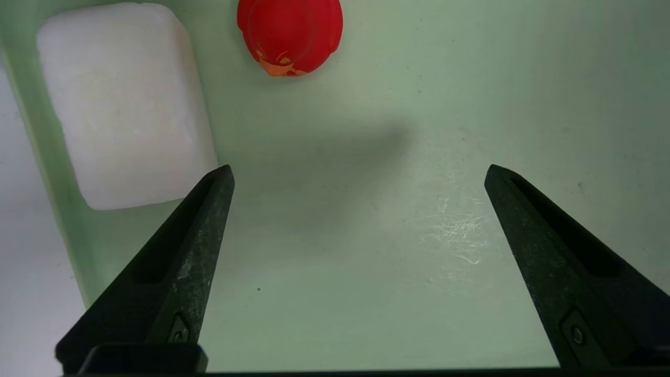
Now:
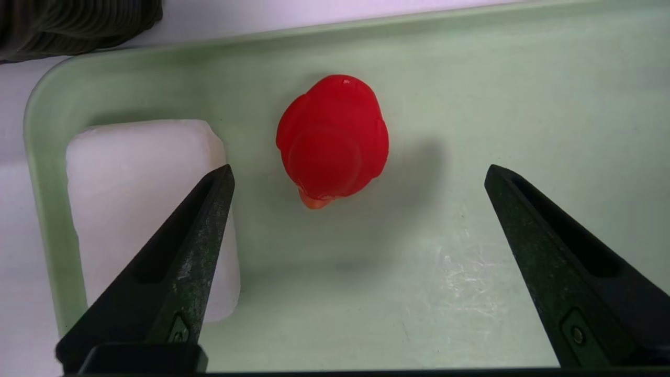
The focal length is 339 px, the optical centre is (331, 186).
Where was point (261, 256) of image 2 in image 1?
[236, 143]
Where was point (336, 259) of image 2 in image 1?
[306, 142]
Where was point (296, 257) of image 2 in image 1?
[268, 142]
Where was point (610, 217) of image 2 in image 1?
[554, 84]
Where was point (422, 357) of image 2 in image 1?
[390, 226]
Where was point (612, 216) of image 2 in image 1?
[556, 83]
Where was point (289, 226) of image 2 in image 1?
[259, 113]
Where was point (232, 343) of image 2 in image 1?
hidden
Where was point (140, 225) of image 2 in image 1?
[117, 106]
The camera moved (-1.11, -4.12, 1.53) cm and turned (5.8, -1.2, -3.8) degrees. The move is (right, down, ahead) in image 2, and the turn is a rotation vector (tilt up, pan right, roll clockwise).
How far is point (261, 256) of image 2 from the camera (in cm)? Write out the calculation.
In image 1: (236, 143)
Lens distortion: small
Corrected for the turn = (236, 143) rotated by (-5.8, 1.2, 3.8) degrees = (246, 172)
Disparity in y = 172 - 256 = -84 px
Pixels from centre = 172 - 186 = -14 px
Depth = (focal length * move down - pixels from centre * move ahead) / disparity = (339 * (-4.12) - (-14) * 1.53) / (-84) = (-1396.68 - (-21.42)) / (-84) = -1375.26 / (-84) = 16.4 cm
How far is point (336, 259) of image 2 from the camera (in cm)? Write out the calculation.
In image 1: (306, 142)
Lens distortion: small
Corrected for the turn = (306, 142) rotated by (-5.8, 1.2, 3.8) degrees = (315, 175)
Disparity in y = 175 - 259 = -84 px
Pixels from centre = 175 - 186 = -11 px
Depth = (focal length * move down - pixels from centre * move ahead) / disparity = (339 * (-4.12) - (-11) * 1.53) / (-84) = (-1396.68 - (-16.83)) / (-84) = -1379.85 / (-84) = 16.4 cm
